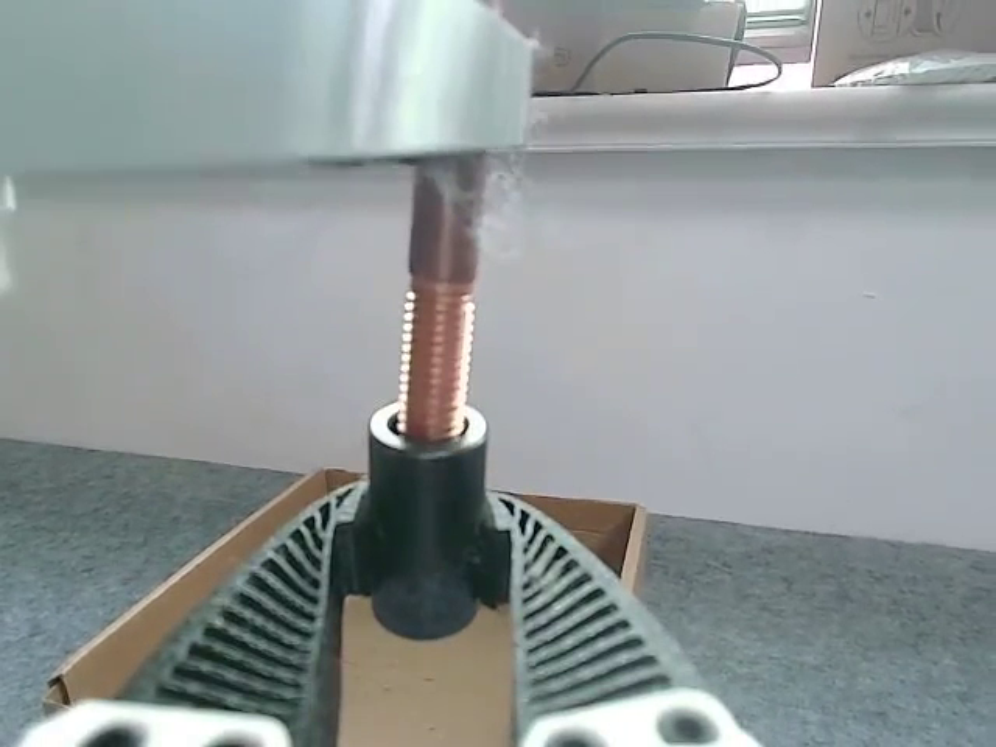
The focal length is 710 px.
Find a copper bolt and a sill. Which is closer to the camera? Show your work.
Copper bolt: at (444, 249), depth: about 9.2 cm
Sill: at (939, 115), depth: about 33.0 cm
Comparison: 9.2 < 33.0
Answer: copper bolt
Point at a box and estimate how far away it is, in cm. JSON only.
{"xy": [392, 673], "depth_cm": 34.3}
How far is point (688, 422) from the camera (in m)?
0.438
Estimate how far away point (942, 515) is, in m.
0.413
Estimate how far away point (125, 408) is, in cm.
54.7
